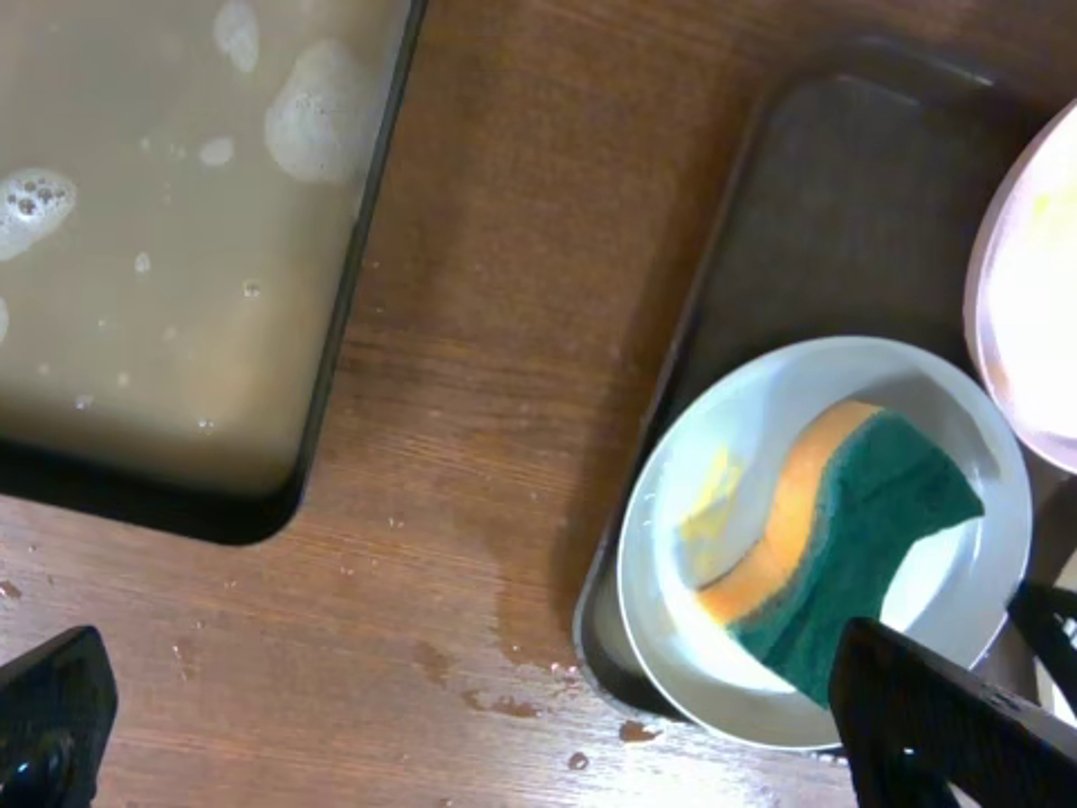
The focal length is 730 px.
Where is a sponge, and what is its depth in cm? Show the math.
Pixel: (871, 490)
Edge pixels: (749, 649), (922, 436)
Span in pixels = sqrt((922 - 749)^2 + (649 - 436)^2) = 274 px
Real span ≈ 11.3 cm
Depth = focal length * real span / span in pixels = 730 * 11.3 / 274 = 30.1 cm
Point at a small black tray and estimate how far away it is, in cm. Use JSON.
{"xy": [887, 138], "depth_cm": 30.4}
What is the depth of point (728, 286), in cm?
30.8
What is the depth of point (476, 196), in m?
0.293
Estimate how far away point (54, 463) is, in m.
0.287
